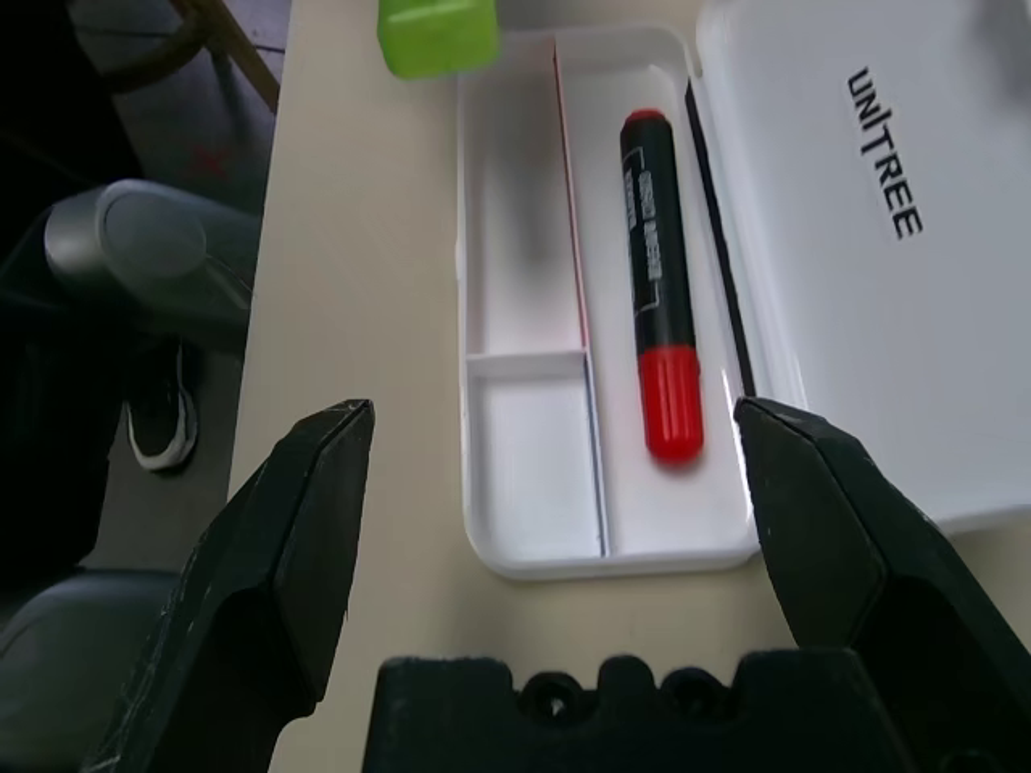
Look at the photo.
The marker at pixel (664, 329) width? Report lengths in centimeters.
1.6 centimeters
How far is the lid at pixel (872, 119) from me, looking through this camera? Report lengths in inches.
6.5 inches
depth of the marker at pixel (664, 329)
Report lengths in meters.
0.189 meters
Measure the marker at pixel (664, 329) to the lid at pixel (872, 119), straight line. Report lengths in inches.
3.0 inches
